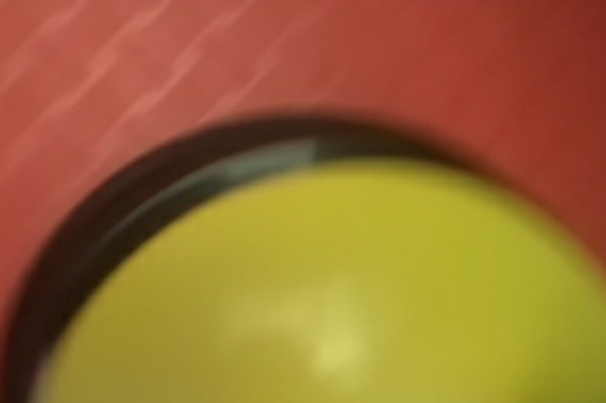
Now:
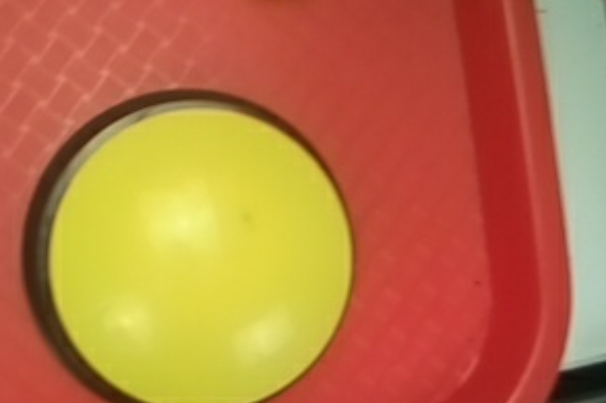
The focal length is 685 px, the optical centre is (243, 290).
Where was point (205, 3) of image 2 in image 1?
out of view
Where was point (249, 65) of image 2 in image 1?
[453, 78]
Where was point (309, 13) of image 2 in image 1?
out of view
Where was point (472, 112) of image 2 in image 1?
out of view
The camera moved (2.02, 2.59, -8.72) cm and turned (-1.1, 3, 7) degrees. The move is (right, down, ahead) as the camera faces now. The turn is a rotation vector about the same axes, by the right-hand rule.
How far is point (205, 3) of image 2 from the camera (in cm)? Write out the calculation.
Match in image 1: out of view, so can't triangulate
Estimated depth ~ 18.4 cm
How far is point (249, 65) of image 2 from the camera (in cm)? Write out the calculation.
Match in image 1: (453, 78)
Lens distortion: small
Corrected for the turn = (453, 78) rotated by (1.1, -3, -7) degrees = (388, 45)
Parallax in x = 388 - 249 = 139 px
Pixels from centre = 388 - 243 = 145 px
Depth = (focal length * move right - pixels from centre * move ahead) / parallax = (685 * 2.02 - 145 * (-8.72)) / 139 = (1383.7 - (-1264.4)) / 139 = 2648.1 / 139 = 19.1 cm
